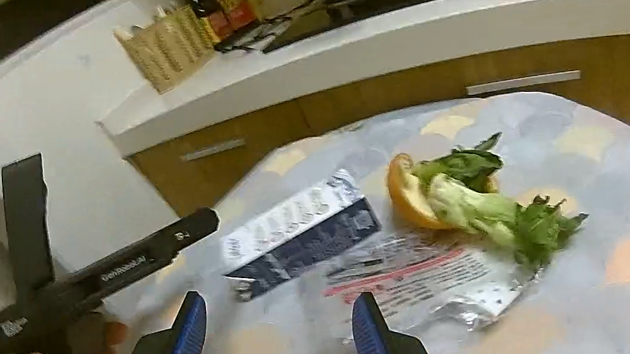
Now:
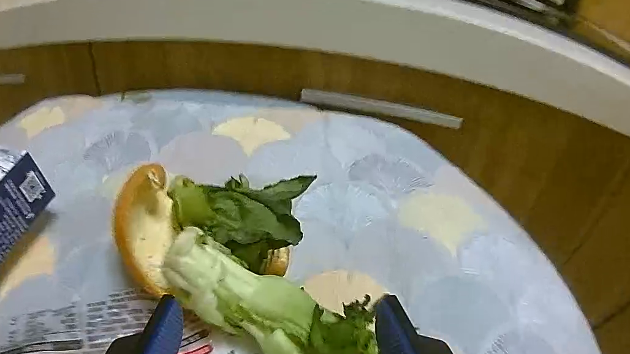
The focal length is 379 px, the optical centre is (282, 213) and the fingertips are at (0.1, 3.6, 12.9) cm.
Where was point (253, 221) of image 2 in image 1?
[473, 164]
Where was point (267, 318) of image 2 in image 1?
[491, 216]
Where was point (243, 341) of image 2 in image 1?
[478, 241]
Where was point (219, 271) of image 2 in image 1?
[460, 193]
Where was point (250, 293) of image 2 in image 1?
[479, 203]
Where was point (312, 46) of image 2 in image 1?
[460, 54]
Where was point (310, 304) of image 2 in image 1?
[513, 203]
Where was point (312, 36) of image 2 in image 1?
[457, 47]
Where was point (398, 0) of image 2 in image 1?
out of view
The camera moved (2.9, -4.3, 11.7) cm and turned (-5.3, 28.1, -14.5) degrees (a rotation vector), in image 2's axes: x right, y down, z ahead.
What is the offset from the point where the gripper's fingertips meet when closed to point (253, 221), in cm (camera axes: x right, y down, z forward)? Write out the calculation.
Same point in image 1: (473, 164)
Lens distortion: noticeable, but triangulation still works here
Corrected for the turn = (473, 164) rotated by (5.3, -28.1, 14.5) degrees = (285, 158)
Shift in y = 158 − 221 = -63 px
Pixels from centre = 158 − 213 = -55 px
Depth = (focal length × move down − pixels from centre × move ahead) ÷ shift = (379 × (-4.3) − (-55) × 11.7) ÷ (-63) = (-1629.7 − (-643.5)) ÷ (-63) = -986.2 ÷ (-63) = 15.7 cm
Right of the camera = (x − centre x) × depth ÷ focal length = (253 − 282) × 15.7 ÷ 379 = -1.2 cm
Down from the camera = (y − centre y) × depth ÷ focal length = (221 − 213) × 15.7 ÷ 379 = 0.3 cm
From the fingertips = (right, down, depth) − fingertips = (-1.2, 0.3, 15.7) − (0.1, 3.6, 12.9) = (-1.3, -3.3, 2.8) cm
Between the fingers? no
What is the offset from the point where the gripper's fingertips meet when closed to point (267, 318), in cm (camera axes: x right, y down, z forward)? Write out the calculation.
Same point in image 1: (491, 216)
Lens distortion: noticeable, but triangulation still works here
Corrected for the turn = (491, 216) rotated by (5.3, -28.1, 14.5) degrees = (287, 206)
Shift in y = 206 − 318 = -112 px
Pixels from centre = 206 − 213 = -7 px
Depth = (focal length × move down − pixels from centre × move ahead) ÷ shift = (379 × (-4.3) − (-7) × 11.7) ÷ (-112) = (-1629.7 − (-81.9)) ÷ (-112) = -1547.8 ÷ (-112) = 13.8 cm
Right of the camera = (x − centre x) × depth ÷ focal length = (267 − 282) × 13.8 ÷ 379 = -0.5 cm
Down from the camera = (y − centre y) × depth ÷ focal length = (318 − 213) × 13.8 ÷ 379 = 3.8 cm
From the fingertips = (right, down, depth) − fingertips = (-0.5, 3.8, 13.8) − (0.1, 3.6, 12.9) = (-0.6, 0.2, 0.9) cm
Between the fingers? maybe
